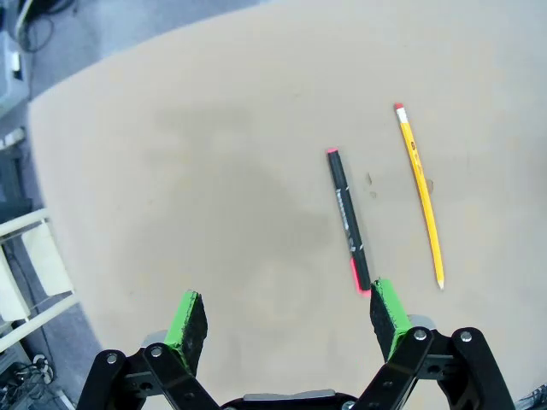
d(the spot at (x=92, y=213), the spot at (x=169, y=150)) (inches): 4.1
the spot at (x=40, y=294)–the spot at (x=22, y=142) distance (inches): 32.2
the spot at (x=40, y=294) z-depth (inches): 51.9
straight-line distance the spot at (x=97, y=96) to the spot at (x=287, y=261) (inches): 9.3
the spot at (x=126, y=138) depth estimate (inches): 10.0
camera-to-spot at (x=287, y=261) distance (inches): 10.6
the spot at (x=97, y=96) range from camera (inches): 9.7
